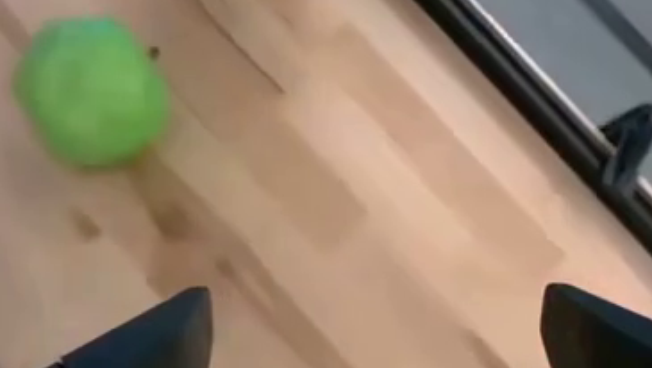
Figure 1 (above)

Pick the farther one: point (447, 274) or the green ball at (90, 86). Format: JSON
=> {"answer": "point (447, 274)"}
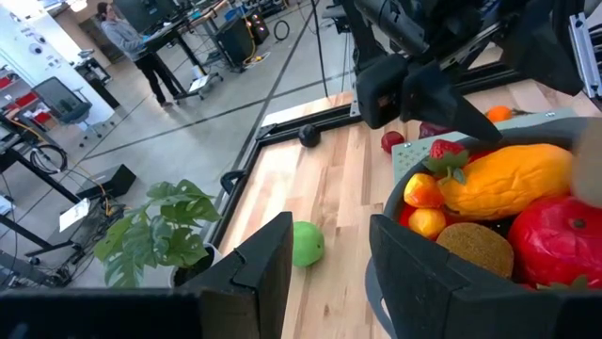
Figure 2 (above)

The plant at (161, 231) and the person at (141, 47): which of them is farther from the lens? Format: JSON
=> {"answer": "person"}
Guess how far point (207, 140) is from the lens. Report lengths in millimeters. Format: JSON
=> {"answer_mm": 3260}
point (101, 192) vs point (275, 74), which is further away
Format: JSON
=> {"answer": "point (275, 74)"}
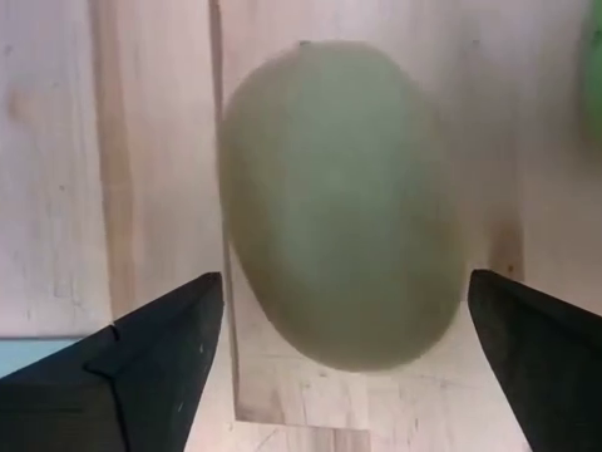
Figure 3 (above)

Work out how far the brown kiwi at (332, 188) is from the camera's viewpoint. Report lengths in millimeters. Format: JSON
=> {"answer_mm": 116}
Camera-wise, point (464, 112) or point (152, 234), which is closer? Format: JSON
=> {"answer": "point (464, 112)"}
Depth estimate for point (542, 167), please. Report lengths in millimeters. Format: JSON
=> {"answer_mm": 106}
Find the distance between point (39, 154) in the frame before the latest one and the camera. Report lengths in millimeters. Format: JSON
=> {"answer_mm": 2778}
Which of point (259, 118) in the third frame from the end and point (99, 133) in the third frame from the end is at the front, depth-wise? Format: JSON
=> {"answer": "point (99, 133) in the third frame from the end"}
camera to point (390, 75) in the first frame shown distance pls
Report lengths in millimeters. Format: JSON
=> {"answer_mm": 410}
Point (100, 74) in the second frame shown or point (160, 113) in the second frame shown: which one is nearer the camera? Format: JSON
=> {"answer": "point (160, 113) in the second frame shown"}
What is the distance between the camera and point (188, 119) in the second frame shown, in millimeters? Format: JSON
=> {"answer_mm": 3967}
